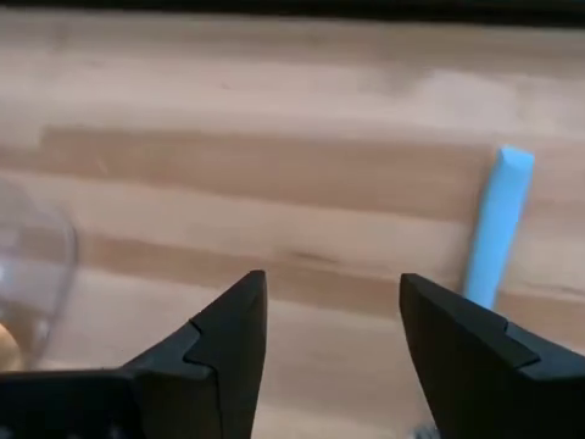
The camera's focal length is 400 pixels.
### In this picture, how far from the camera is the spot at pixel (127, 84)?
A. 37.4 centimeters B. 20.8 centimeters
B. 20.8 centimeters

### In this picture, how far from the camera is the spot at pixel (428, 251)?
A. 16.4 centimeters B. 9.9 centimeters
A. 16.4 centimeters

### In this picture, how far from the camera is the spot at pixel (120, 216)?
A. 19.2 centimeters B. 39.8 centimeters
A. 19.2 centimeters

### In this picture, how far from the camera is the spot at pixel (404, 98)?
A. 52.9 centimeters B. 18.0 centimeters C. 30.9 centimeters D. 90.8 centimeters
B. 18.0 centimeters

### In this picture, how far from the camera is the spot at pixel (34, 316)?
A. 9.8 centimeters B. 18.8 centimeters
B. 18.8 centimeters

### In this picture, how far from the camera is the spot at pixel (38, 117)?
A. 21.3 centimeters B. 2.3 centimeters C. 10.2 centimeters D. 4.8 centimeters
A. 21.3 centimeters

